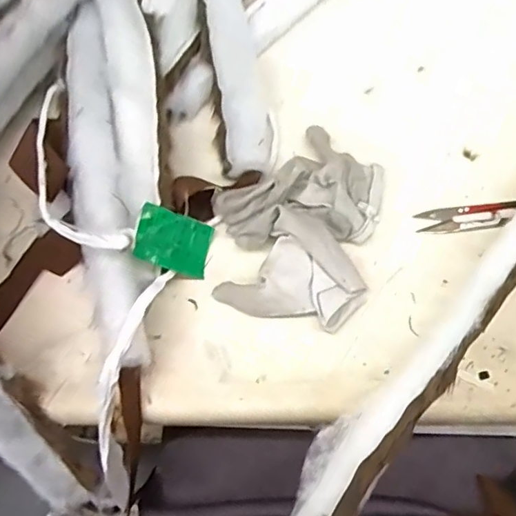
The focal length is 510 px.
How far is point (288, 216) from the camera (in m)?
0.38
